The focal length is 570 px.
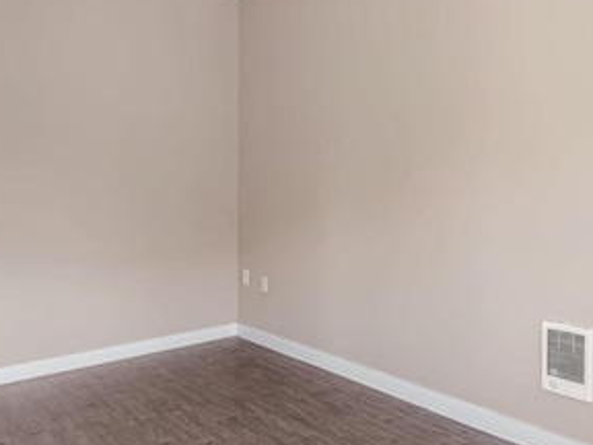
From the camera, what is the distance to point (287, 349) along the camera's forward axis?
3.79 meters

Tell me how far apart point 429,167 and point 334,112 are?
2.73 feet

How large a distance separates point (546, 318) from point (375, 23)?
176cm

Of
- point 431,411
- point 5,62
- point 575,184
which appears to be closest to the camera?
point 575,184

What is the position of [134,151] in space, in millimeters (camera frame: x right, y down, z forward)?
(-1021, -472, 3821)

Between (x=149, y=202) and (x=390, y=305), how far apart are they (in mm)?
1811

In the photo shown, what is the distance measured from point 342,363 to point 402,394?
1.61ft

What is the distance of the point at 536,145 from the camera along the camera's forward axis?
87.0 inches

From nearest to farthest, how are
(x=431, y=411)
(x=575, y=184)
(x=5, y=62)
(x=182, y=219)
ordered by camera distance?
(x=575, y=184) < (x=431, y=411) < (x=5, y=62) < (x=182, y=219)

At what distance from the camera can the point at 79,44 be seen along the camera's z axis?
3591 millimetres

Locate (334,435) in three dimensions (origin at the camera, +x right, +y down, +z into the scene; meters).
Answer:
(0.19, 0.95, 2.57)

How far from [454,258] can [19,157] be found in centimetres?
251

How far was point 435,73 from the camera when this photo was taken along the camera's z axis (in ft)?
8.68

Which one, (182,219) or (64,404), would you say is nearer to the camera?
(64,404)

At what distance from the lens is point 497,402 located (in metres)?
2.44

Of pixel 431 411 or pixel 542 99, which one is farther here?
pixel 431 411

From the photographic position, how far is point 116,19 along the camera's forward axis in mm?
3699

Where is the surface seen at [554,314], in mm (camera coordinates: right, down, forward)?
(1045, 366, 2180)

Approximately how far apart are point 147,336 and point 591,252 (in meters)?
2.88

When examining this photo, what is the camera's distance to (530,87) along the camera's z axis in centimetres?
221

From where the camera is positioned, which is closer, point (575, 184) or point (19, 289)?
point (575, 184)

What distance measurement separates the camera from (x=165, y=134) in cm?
393

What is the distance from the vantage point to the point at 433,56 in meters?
2.65
